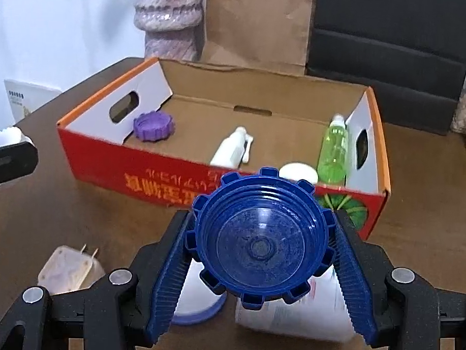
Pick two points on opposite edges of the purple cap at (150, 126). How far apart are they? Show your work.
Real size ≈ 5.4 cm
Opposite edges: (133, 130), (174, 122)
Apparent size = √((174 - 133)² + (130 - 122)²) = 42 px
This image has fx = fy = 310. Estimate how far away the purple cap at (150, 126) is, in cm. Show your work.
Depth = focal length · real size / apparent size = 310 · 5.4 / 42 = 39.9 cm
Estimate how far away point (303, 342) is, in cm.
18.8
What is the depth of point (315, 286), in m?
0.187
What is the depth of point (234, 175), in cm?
12.0
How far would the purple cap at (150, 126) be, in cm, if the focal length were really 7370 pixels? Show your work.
Depth = focal length · real size / apparent size = 7370 · 5.4 / 42 = 947.6 cm
